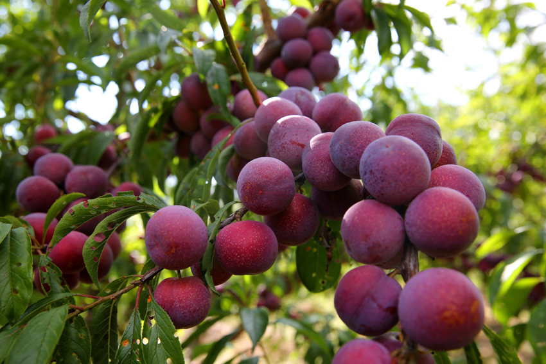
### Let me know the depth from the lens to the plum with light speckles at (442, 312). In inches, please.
Approximately 8.5 in.

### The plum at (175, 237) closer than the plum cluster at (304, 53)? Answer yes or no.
Yes.

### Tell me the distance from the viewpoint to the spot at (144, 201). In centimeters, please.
Approximately 30.3 cm.

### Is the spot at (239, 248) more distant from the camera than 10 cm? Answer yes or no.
Yes.

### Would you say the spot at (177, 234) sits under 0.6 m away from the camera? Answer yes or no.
Yes.

